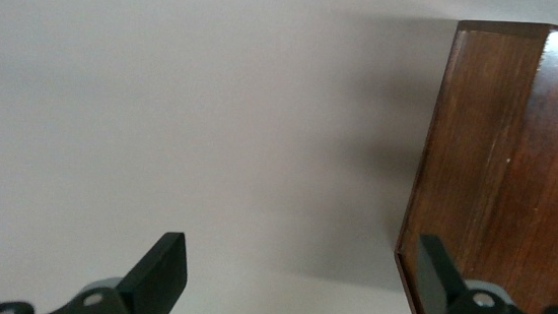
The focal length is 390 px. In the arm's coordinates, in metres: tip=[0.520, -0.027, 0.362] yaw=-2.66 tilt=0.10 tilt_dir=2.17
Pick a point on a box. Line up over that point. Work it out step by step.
Box: at (526, 183)
Going straight down, the gripper lands at: (314, 99)
Offset right in the picture ≈ 0.182 m
Offset up in the picture ≈ -0.039 m
Picture right, in the arm's axes = (cos(yaw), sin(yaw)) = (cos(-2.66), sin(-2.66)) = (-0.886, -0.463)
Picture up, in the arm's axes = (-sin(yaw), cos(yaw)) = (0.463, -0.886)
Move = offset right · picture right + offset up · picture up = 0.182 · (-0.886, -0.463) + (-0.039) · (0.463, -0.886) = (-0.179, -0.050) m
Target = tip + move = (0.520, -0.027) + (-0.179, -0.050) = (0.341, -0.077) m
Length of the move = √((-0.179)² + (-0.050)²) = 0.186 m
Already lined up (within 0.02 m)? 0.186 ≥ 0.02, so no
